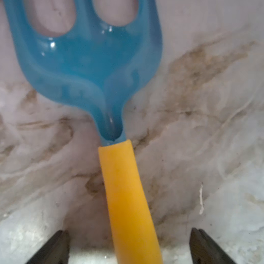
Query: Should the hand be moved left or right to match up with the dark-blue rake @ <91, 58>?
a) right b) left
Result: b)
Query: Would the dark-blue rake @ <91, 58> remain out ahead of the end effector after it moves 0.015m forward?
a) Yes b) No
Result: a)
